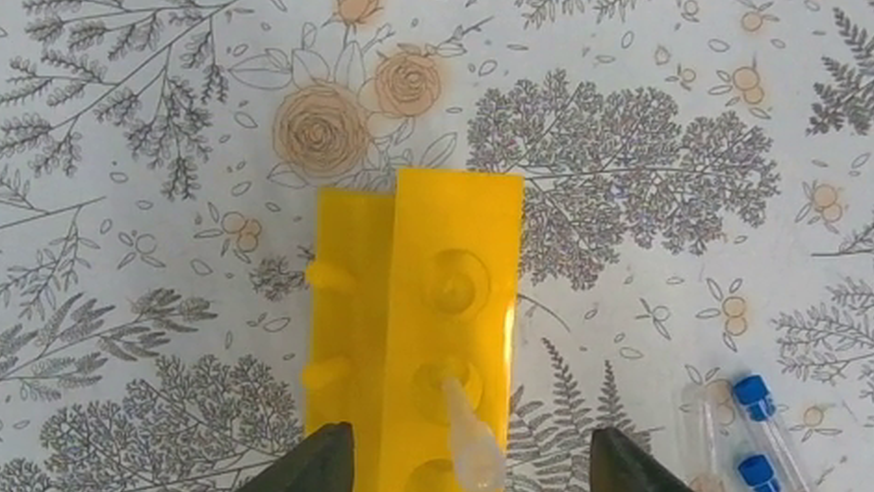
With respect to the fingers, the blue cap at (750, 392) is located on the right.
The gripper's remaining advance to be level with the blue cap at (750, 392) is 4.4 inches.
